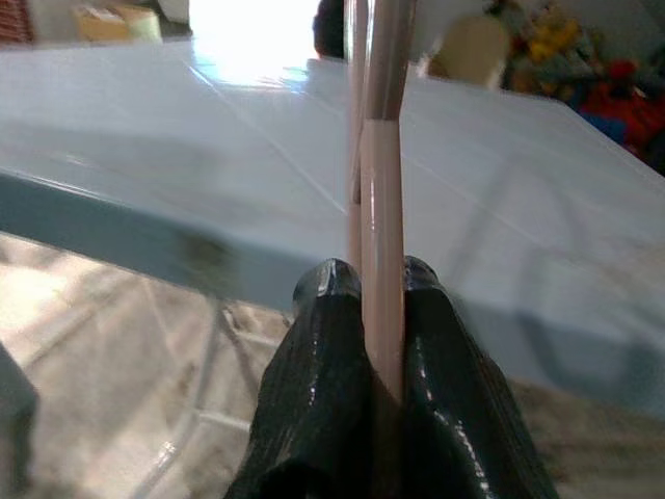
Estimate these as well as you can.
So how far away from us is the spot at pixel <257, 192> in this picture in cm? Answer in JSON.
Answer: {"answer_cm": 24.9}
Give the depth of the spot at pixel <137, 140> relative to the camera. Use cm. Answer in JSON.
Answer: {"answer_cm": 28.9}
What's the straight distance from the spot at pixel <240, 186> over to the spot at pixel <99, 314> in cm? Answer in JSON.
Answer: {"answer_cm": 111.7}
